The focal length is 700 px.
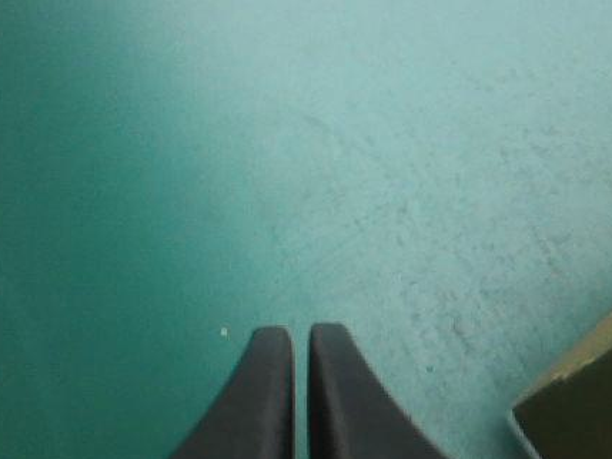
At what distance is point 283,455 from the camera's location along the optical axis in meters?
0.090

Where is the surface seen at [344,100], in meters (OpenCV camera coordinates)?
(0.024, -0.080, 0.431)

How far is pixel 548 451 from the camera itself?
35.0cm

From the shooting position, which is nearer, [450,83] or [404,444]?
[404,444]

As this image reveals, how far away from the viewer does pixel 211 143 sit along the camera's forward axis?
0.427m

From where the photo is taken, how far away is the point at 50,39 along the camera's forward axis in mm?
460

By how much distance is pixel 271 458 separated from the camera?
8.0 cm

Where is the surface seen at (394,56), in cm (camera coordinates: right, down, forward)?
(5.6, -10.9, 44.0)

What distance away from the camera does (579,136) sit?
41.3 centimetres

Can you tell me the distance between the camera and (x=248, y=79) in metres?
0.441

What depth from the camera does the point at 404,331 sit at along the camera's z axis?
1.256ft

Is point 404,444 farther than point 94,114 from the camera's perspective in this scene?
No

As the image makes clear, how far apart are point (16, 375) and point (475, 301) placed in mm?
252

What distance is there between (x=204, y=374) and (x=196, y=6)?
24.0cm

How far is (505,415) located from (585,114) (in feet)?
0.594

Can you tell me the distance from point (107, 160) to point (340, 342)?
0.348 m

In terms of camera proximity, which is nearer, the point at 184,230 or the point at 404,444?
the point at 404,444

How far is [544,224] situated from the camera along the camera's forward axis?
1.303 ft

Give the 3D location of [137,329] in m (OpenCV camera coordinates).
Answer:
(-0.093, 0.055, 0.392)

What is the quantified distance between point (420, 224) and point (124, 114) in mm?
195

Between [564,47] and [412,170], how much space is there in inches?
4.90
